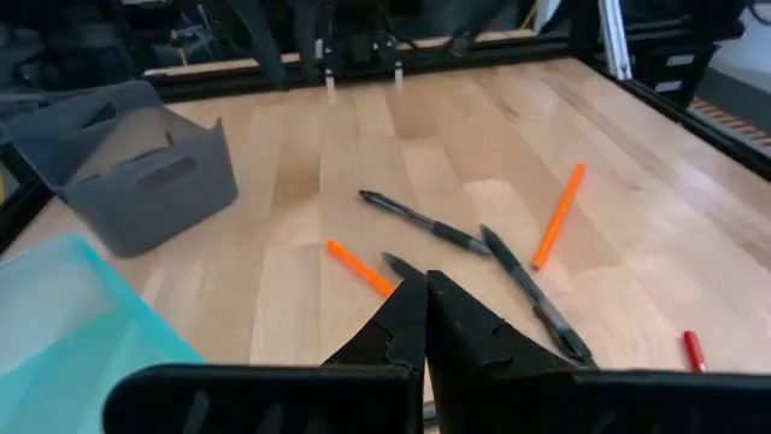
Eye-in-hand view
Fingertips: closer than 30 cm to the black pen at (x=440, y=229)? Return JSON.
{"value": true}
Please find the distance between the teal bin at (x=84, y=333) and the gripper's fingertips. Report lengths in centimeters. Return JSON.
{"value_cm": 29.6}
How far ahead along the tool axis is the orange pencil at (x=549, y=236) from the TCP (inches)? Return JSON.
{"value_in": 7.9}
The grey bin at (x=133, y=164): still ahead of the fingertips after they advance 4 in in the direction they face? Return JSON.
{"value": true}
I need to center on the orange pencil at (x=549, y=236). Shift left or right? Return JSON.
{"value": "right"}
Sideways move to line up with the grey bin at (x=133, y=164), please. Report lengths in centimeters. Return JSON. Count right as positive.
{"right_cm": -20.9}
